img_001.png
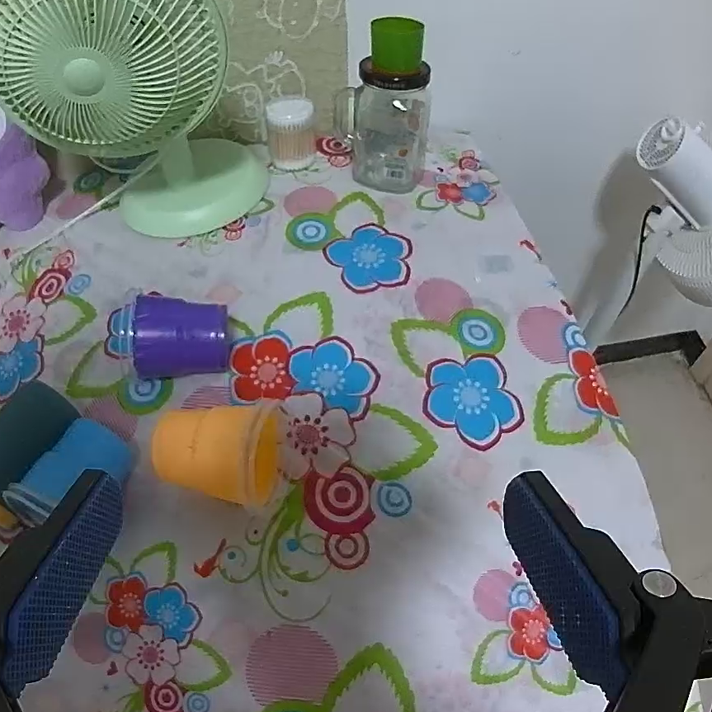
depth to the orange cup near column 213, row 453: 12 in
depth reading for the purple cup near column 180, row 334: 15 in
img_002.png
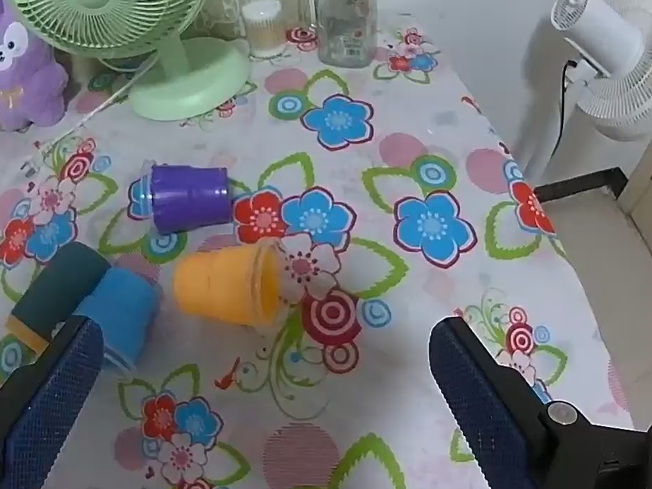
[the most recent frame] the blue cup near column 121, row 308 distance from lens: 13 in
